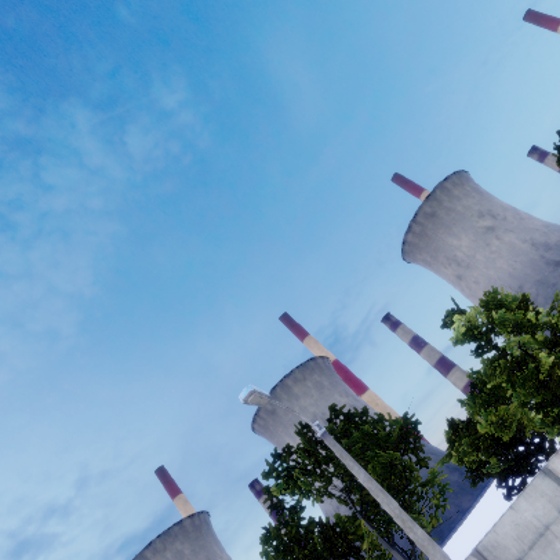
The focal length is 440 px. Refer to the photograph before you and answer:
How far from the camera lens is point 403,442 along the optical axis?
625 inches

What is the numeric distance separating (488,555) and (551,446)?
549 cm

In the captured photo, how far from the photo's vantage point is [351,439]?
16.1 m

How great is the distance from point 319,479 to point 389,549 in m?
3.57

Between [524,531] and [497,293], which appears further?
[497,293]

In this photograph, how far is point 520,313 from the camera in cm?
1341

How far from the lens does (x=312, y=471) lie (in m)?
17.3

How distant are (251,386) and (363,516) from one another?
9072 mm

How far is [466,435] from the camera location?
16.3 m

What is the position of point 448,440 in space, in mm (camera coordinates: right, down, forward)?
(6955, 6551, 17116)

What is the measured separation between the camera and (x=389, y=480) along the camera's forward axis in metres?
16.8

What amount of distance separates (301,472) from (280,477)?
31.4 inches

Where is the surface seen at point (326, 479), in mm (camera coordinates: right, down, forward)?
(1767, 7151, 15563)

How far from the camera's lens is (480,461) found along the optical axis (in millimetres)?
15577

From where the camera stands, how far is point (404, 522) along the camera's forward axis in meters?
11.0

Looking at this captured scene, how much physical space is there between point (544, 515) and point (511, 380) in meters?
3.98

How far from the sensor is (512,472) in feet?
52.9

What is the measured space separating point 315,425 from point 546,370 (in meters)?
6.99

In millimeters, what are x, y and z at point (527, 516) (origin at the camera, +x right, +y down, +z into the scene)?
(6548, 6228, 10804)
